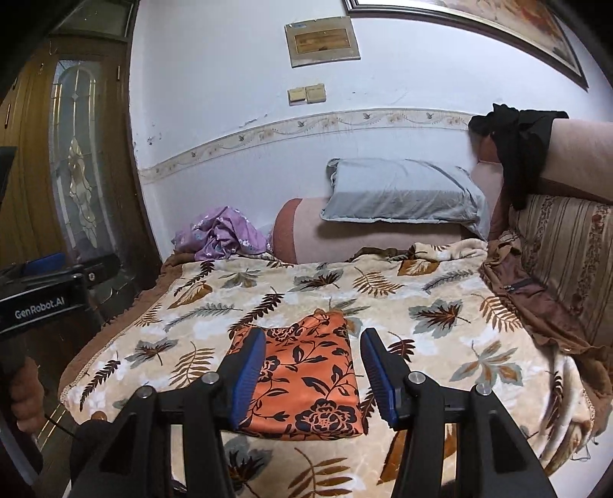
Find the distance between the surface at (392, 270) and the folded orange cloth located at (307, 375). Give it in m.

0.508

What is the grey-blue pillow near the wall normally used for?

Resting the head on

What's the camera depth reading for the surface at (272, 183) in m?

1.082

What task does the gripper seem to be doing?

Handling the orange floral fabric item

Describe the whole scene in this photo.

A room with pale walls has a bed or couch covered by a cream spread with a leaf print. An orange floral fabric item lies on the spread, with a purple cloth, a grey-blue pillow and cushions behind it. A wooden door with decorated glass stands on the left, and black gripper arms with blue tips reach in from the bottom.

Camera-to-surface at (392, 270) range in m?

0.741

